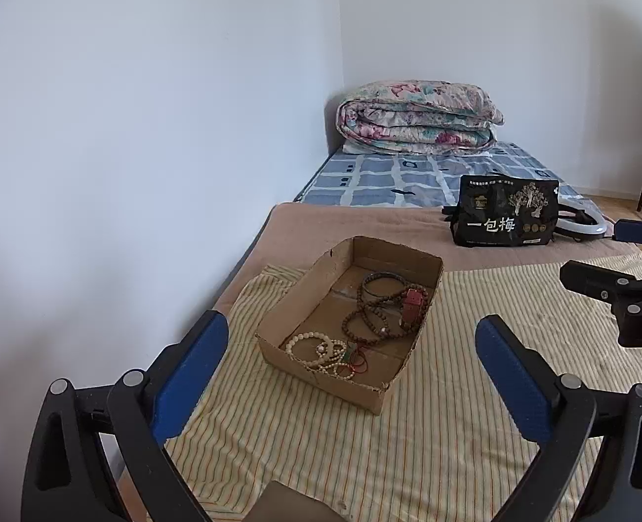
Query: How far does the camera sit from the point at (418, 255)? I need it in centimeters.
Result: 46.8
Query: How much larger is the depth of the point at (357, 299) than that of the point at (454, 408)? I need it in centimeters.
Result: 16.1
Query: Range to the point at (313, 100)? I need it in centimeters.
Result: 101.3
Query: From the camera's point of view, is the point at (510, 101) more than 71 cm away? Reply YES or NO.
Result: YES
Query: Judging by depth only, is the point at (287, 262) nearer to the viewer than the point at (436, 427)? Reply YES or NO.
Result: NO
